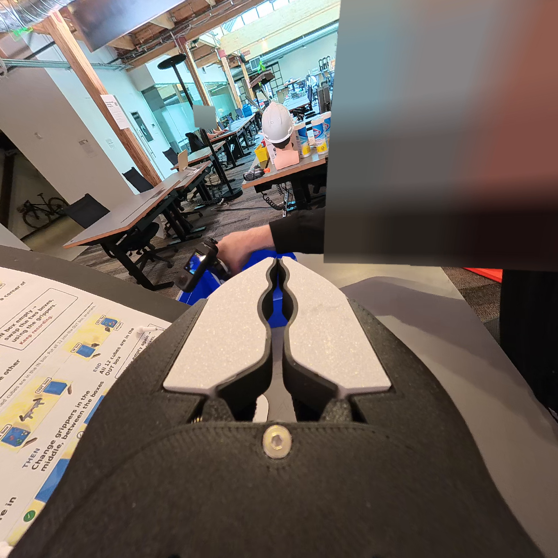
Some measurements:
What distance separates the spot at pixel (285, 211) from the camera in cm? Number only.
=> 290.8
depth of the spot at pixel (486, 343)
Report lengths in cm. Number only.
=> 38.6
Say whether the spot at pixel (23, 463) sits closer to the lens than the spot at pixel (302, 529) does.
=> no
Looking at this photo, what's the depth of the spot at pixel (527, 367) in cm? Number only.
=> 33.2
How far from the camera would you say the spot at pixel (461, 372) is in cm? Number only.
=> 36.6
